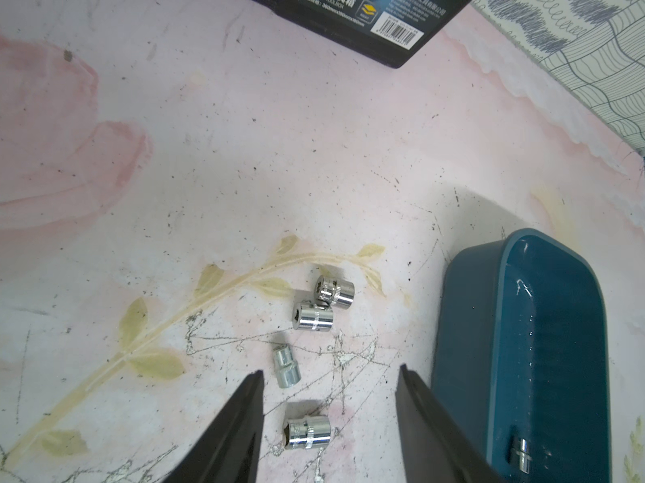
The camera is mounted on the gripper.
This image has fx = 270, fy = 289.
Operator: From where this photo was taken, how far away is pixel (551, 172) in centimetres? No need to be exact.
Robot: Close to 38 cm.
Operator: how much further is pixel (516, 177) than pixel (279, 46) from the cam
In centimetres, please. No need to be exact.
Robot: Something like 12 cm.
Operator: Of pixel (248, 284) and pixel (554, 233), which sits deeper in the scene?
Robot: Pixel (554, 233).
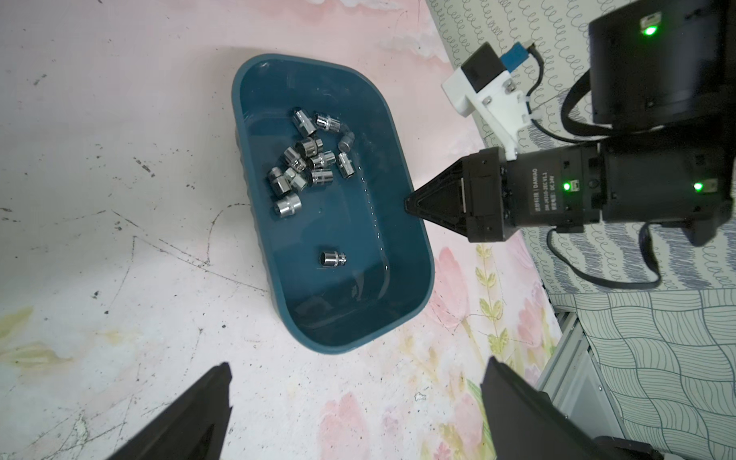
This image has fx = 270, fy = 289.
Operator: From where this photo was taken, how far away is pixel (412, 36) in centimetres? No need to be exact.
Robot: Close to 48 cm.
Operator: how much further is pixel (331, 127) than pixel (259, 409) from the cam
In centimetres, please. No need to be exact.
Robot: Something like 9 cm.
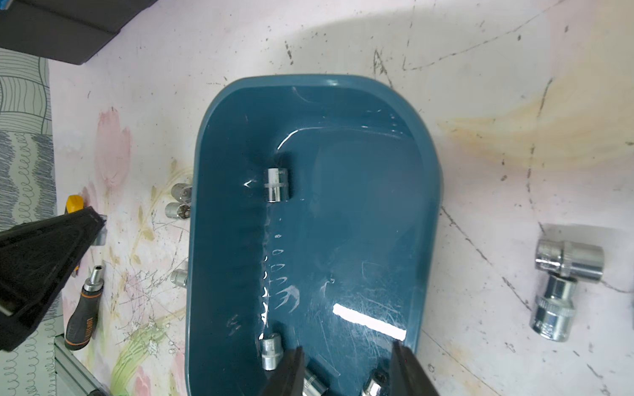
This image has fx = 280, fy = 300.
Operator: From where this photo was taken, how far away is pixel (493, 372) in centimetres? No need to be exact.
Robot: Close to 16 cm.
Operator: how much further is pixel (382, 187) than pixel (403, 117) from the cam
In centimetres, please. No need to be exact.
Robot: Something like 7 cm.
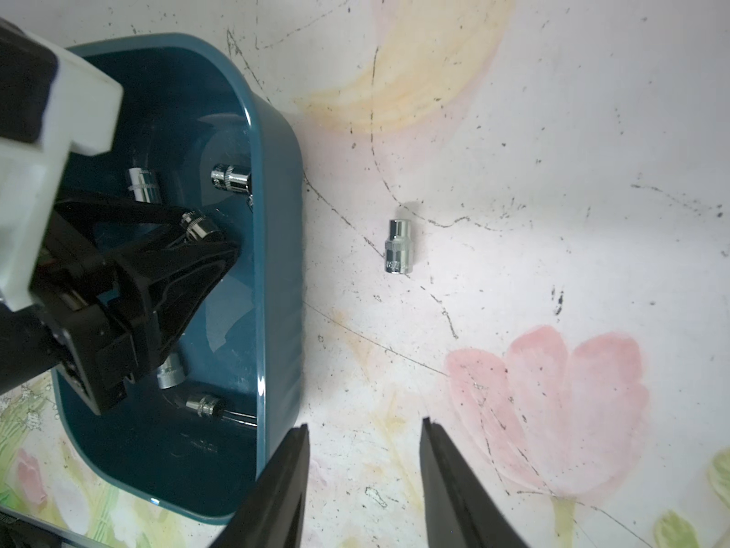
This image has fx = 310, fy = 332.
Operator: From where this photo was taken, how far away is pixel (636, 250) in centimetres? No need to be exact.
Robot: Close to 16 cm.
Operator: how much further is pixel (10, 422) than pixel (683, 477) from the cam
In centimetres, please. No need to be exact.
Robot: Something like 18 cm.
